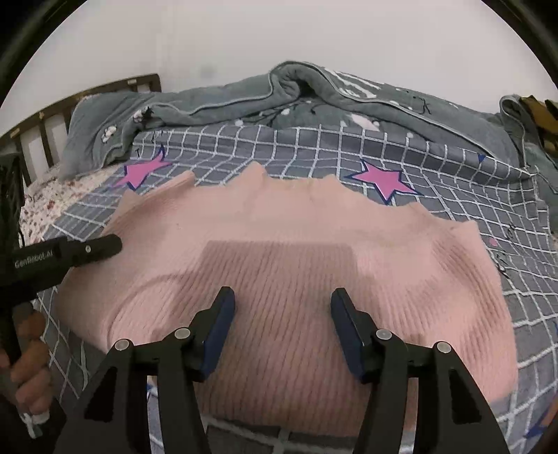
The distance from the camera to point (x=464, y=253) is 5 in.
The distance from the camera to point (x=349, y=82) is 18 in.
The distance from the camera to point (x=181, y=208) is 8 in.
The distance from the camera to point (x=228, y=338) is 4 in.
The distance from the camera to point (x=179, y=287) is 5 in.
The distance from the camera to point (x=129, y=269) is 5 in.
